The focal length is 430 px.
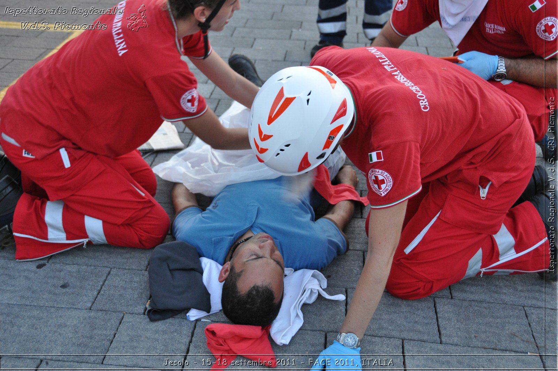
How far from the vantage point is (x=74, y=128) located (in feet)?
8.83

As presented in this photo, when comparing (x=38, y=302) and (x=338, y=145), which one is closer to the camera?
(x=338, y=145)

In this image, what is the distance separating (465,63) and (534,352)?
1.85 meters

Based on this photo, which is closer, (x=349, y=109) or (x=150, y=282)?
(x=349, y=109)

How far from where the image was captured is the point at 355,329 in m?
2.25

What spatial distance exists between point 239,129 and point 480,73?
1686 mm

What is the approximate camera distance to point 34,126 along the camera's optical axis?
2.65 metres

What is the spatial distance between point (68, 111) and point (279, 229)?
1.48m

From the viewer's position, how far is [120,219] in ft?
9.76

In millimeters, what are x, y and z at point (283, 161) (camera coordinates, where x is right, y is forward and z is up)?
(21, 2109, 119)

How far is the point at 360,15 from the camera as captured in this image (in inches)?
254

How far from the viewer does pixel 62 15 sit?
639 centimetres

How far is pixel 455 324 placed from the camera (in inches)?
103

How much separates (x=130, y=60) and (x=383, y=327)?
6.91 ft

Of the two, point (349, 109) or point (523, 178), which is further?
point (523, 178)

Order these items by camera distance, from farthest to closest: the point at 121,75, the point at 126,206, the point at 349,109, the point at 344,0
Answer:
the point at 344,0, the point at 126,206, the point at 121,75, the point at 349,109

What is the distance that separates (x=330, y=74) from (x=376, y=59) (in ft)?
1.13

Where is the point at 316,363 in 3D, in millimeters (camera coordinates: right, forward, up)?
(195, 2279, -937)

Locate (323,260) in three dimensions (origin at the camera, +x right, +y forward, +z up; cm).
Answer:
(30, 286, -49)

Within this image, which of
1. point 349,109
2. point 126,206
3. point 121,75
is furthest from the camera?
point 126,206

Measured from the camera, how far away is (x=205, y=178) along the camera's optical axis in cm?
330

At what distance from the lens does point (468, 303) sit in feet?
8.98

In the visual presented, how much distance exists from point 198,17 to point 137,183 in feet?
4.84
